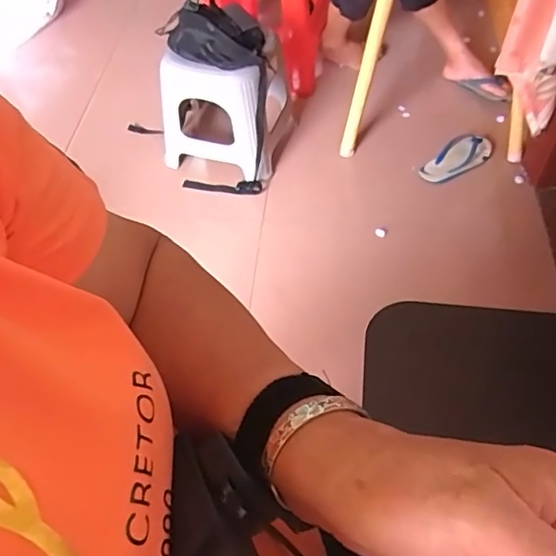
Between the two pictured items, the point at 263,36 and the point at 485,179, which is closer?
the point at 263,36

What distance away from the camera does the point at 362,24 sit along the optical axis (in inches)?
66.80

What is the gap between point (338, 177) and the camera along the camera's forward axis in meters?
1.55

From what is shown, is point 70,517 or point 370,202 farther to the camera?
point 370,202

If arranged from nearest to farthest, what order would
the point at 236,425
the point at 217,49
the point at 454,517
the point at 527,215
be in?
1. the point at 454,517
2. the point at 236,425
3. the point at 217,49
4. the point at 527,215

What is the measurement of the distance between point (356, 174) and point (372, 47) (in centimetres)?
33.0

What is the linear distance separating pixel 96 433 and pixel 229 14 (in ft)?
4.36

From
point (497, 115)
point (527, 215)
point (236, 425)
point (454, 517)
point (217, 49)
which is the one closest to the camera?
point (454, 517)

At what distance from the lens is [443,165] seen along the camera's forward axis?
59.71 inches

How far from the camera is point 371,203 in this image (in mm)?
1479

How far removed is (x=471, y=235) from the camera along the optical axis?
138.2cm

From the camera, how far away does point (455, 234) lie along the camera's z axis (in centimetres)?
139.1

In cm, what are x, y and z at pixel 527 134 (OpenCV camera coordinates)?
(65.5, -37.7, 144.2)

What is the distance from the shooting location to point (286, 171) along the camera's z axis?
156.8cm

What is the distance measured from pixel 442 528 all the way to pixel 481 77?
1811mm

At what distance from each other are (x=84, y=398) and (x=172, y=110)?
1.34 m

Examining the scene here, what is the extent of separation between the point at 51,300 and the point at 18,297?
0.01 metres

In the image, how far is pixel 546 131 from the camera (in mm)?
1414

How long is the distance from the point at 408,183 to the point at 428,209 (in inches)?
3.94

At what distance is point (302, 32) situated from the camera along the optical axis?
1.70 metres

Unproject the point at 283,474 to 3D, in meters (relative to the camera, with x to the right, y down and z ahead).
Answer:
(0.002, 0.081, 0.227)

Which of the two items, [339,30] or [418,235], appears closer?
[418,235]

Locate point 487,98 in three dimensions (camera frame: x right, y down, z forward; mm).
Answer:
(646, -553, 1693)
